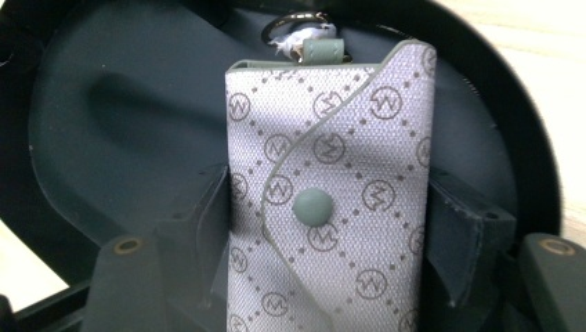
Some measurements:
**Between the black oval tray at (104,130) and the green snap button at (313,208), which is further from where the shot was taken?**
black oval tray

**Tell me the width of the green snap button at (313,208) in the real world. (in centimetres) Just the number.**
1.0

